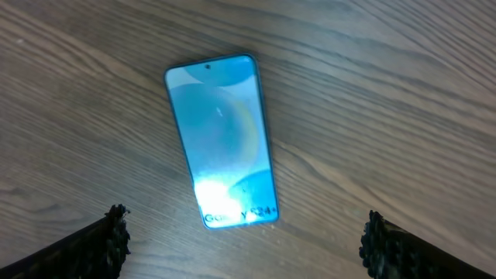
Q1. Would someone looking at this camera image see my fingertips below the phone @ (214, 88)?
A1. yes

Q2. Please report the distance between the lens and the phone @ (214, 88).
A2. 20.2 centimetres

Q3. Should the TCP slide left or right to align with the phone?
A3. left

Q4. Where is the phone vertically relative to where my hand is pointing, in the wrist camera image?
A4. up by 2.0 centimetres

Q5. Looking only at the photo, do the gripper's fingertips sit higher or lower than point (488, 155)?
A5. lower

